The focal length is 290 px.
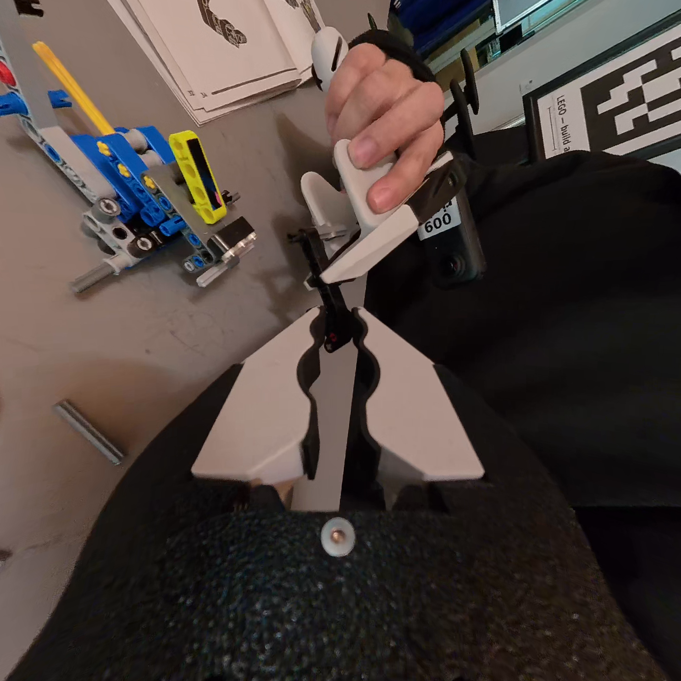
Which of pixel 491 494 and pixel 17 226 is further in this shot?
pixel 17 226

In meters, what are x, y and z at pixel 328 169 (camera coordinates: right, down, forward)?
(-0.012, -0.167, 0.279)

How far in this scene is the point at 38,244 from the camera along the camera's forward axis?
10.8cm

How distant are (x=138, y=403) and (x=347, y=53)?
0.717 ft

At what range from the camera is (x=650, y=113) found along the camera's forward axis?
1.548 ft

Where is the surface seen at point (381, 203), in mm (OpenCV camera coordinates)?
(21, -72, 150)

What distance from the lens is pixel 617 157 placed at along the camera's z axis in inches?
12.49

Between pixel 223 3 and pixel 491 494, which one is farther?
pixel 223 3

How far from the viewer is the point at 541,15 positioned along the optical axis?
361.1 cm

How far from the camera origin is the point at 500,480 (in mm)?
63

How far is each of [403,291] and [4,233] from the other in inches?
12.07

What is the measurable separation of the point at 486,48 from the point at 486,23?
0.504 m

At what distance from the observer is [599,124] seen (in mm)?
513

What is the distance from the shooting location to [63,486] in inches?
4.10

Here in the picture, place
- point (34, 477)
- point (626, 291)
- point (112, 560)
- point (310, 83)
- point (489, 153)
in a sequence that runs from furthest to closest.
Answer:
point (489, 153)
point (310, 83)
point (626, 291)
point (34, 477)
point (112, 560)

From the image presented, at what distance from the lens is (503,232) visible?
32.0 centimetres

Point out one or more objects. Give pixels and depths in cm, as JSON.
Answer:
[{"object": "short grey axle", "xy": [88, 431], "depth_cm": 10.8}, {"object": "open instruction booklet", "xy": [228, 48], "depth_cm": 18.4}, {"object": "grey table", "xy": [154, 331], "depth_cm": 13.6}]

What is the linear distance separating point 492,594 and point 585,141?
2.487 feet
